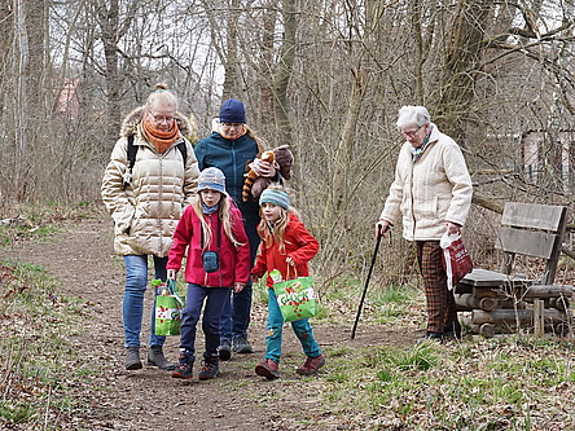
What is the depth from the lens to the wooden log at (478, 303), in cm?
1309.7
